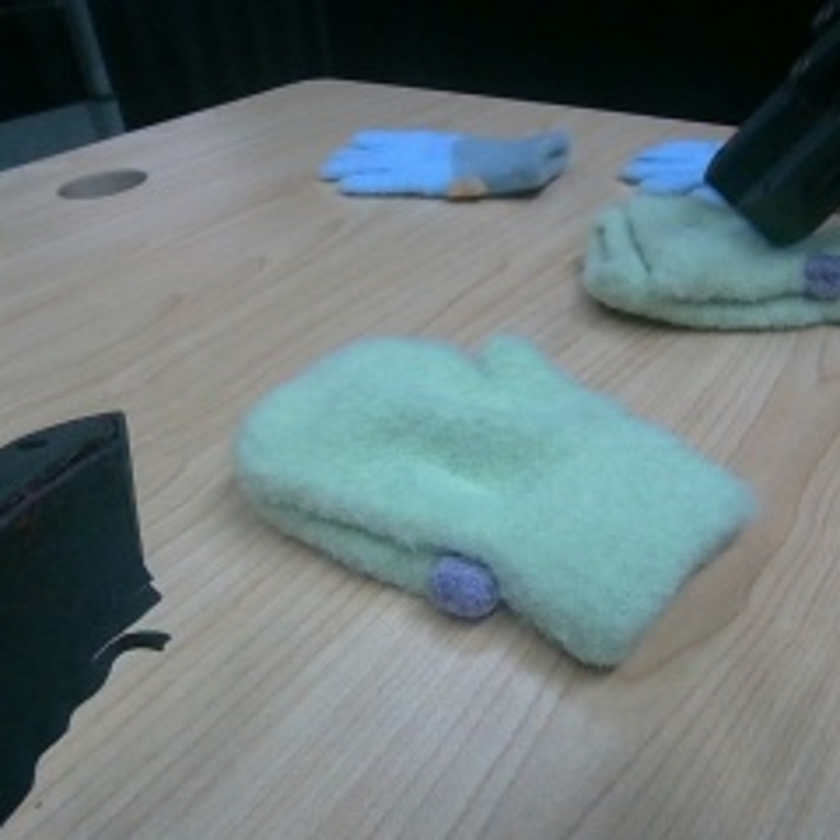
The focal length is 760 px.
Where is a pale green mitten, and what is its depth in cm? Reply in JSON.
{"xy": [498, 474], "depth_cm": 17.4}
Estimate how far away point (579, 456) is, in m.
0.175
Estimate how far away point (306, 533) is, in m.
0.180
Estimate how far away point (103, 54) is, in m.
1.537
